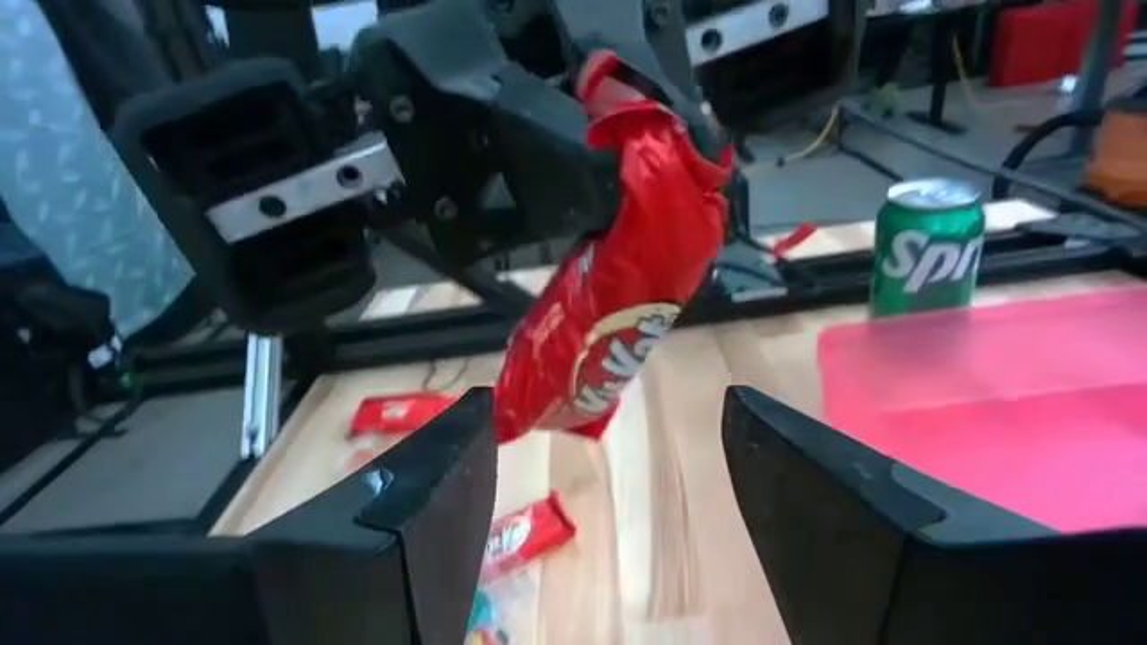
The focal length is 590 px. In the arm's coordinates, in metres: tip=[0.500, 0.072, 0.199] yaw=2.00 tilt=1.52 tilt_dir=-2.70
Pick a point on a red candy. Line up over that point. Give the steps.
Red candy: at (619, 276)
Going straight down, the gripper lands at: (627, 417)
Error right in the image ≈ 0.002 m
Error up in the image ≈ -0.006 m, ignoring height (the point only appears above the landing spot because of the viewpoint)
Image right, in the arm's axes = (cos(yaw), sin(yaw)) = (cos(2.00), sin(2.00)) = (-0.416, 0.909)
Image up, in the arm's axes = (-sin(yaw), cos(yaw)) = (-0.909, -0.416)
Move = error right × image right + error up × image up = 0.002 × (-0.416, 0.909) + (-0.006) × (-0.909, -0.416) = (0.005, 0.004) m
New position = tip + move = (0.500, 0.072) + (0.005, 0.004) = (0.505, 0.076) m
Distance to move = √(0.005² + 0.004²) = 0.006 m
Already lined up (within 0.02 m)? 0.006 < 0.02, so yes
